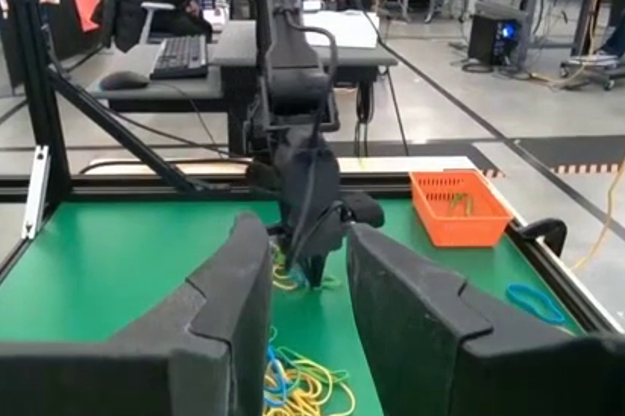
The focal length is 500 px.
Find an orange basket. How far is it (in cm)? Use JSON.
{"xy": [454, 196], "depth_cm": 81.4}
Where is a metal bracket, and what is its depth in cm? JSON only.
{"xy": [43, 160], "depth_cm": 78.0}
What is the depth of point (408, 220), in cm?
77.5
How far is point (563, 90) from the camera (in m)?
4.076
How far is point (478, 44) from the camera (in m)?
4.715
